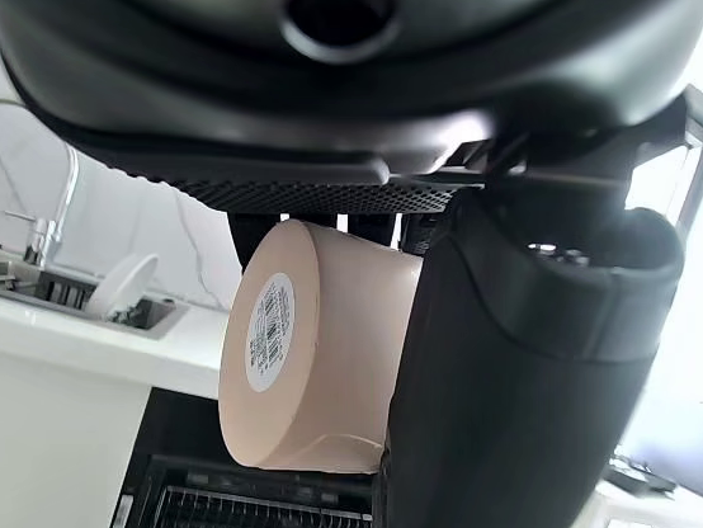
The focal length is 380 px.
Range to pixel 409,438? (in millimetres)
71 millimetres
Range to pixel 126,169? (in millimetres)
63 millimetres
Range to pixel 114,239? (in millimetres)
910 millimetres
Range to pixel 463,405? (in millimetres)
62 millimetres
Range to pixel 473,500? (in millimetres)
64 millimetres
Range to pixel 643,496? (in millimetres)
711 millimetres
